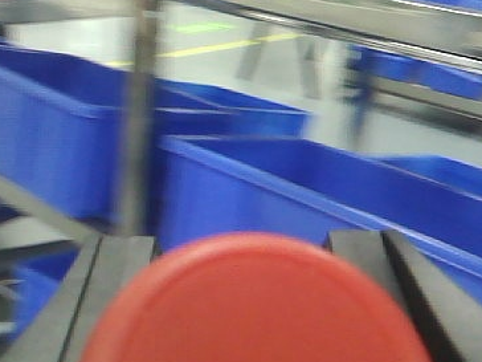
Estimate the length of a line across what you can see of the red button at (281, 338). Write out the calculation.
Real size ≈ 3.7 cm
Endpoints: (89, 338), (419, 338)
Size in the image = 419 − 89 = 330 px
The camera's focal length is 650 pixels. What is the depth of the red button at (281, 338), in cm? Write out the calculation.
Distance from the camera = focal length × real size / size in the image = 650 × 3.7 / 330 = 7.3 cm
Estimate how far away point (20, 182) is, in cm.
107.3
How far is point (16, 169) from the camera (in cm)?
106.8
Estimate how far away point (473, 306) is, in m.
0.094
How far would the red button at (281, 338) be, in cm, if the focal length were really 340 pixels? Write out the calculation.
Distance from the camera = focal length × real size / size in the image = 340 × 3.7 / 330 = 3.8 cm
